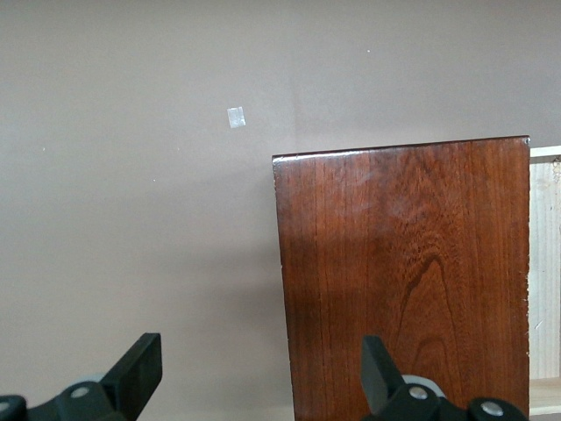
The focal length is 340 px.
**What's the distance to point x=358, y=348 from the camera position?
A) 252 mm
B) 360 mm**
B) 360 mm

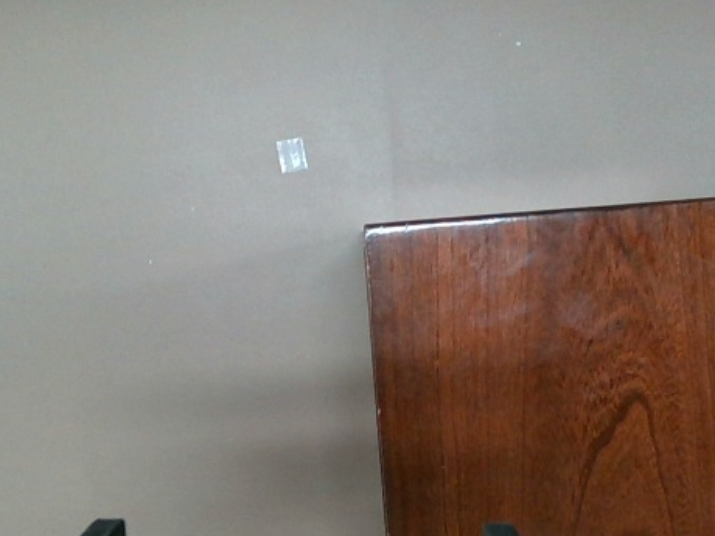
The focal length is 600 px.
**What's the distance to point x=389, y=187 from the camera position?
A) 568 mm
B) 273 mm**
A) 568 mm

